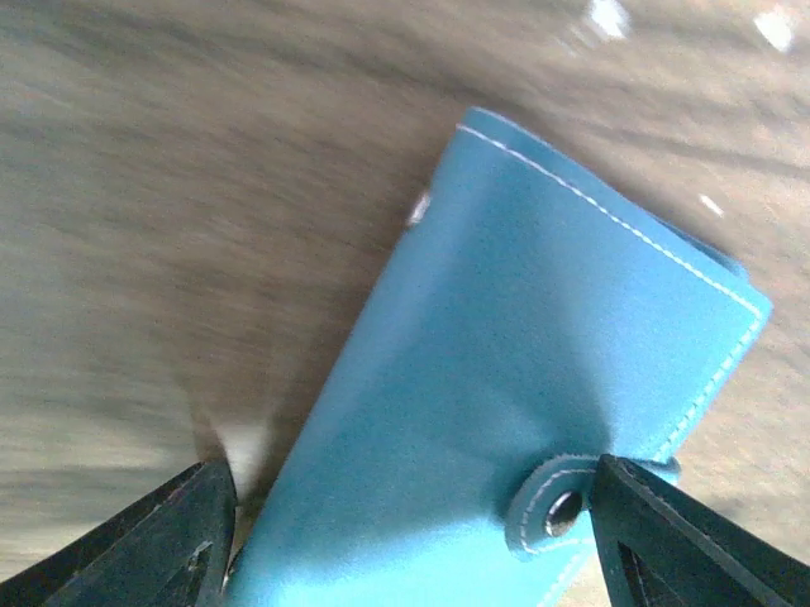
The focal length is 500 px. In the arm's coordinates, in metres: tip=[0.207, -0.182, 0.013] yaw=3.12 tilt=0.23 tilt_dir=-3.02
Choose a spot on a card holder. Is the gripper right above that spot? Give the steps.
Card holder: pixel (544, 329)
Going straight down, the gripper lands at: (413, 488)
Offset right in the image ~ 0.023 m
Offset up in the image ~ 0.033 m
Image right, in the arm's axes = (cos(yaw), sin(yaw)) = (cos(3.12), sin(3.12)) = (-1.000, 0.022)
Image up, in the arm's axes = (-sin(yaw), cos(yaw)) = (-0.022, -1.000)
Move = offset right * image right + offset up * image up = 0.023 * (-1.000, 0.022) + 0.033 * (-0.022, -1.000) = (-0.024, -0.032) m
Target = tip + move = (0.207, -0.182) + (-0.024, -0.032) = (0.183, -0.214) m
Distance to move = sqrt((-0.024)**2 + (-0.032)**2) = 0.040 m
Lined up (within 0.02 m)? 0.040 >= 0.02, so no
